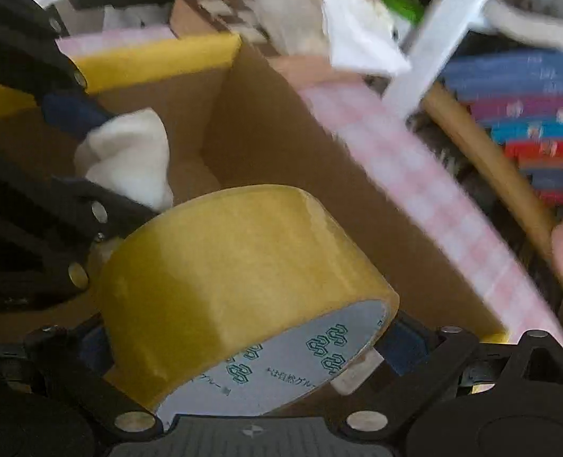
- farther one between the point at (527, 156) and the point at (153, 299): The point at (527, 156).
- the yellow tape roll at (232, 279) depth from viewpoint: 8.2cm.
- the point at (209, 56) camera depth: 22.8cm.
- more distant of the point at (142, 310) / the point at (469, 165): The point at (469, 165).
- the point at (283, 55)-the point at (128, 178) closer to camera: The point at (128, 178).
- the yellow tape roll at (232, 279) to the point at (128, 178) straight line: 7.8cm.
